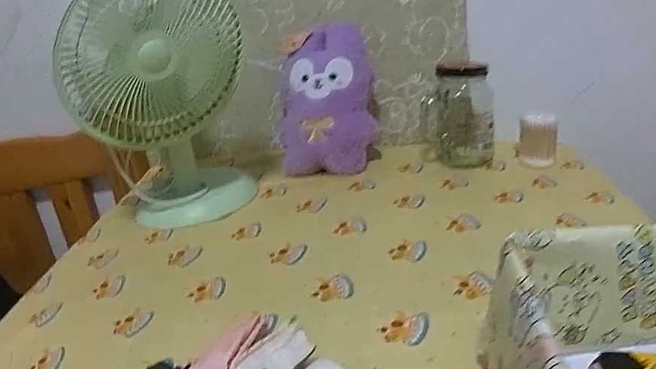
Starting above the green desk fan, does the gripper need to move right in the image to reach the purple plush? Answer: yes
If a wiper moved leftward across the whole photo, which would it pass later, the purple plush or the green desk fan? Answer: the green desk fan
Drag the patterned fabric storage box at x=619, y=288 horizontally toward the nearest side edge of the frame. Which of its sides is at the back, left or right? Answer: left
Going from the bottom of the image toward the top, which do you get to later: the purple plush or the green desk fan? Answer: the green desk fan
